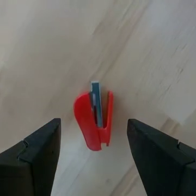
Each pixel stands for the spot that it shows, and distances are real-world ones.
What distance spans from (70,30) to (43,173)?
0.317ft

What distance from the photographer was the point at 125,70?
0.128 metres

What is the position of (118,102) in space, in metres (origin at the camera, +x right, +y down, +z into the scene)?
(0.014, 0.003, 0.131)

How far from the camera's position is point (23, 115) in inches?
5.21

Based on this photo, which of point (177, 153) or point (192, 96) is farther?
point (192, 96)

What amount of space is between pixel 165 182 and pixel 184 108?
2.88 inches

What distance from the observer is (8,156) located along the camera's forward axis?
0.059 m

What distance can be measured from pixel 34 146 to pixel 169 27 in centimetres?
11.4

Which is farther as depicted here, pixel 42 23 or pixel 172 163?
pixel 42 23

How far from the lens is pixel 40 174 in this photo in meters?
0.066

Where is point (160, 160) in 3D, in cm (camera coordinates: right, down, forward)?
(2.5, 2.6, 7.4)

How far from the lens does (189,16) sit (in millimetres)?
124

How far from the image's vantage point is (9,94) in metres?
0.131

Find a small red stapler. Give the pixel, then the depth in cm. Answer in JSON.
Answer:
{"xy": [88, 128], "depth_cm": 11.9}

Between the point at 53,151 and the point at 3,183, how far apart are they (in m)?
0.046

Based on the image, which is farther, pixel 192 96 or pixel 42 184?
pixel 192 96

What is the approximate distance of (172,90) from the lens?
12.9 centimetres

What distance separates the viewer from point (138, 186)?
5.43 inches
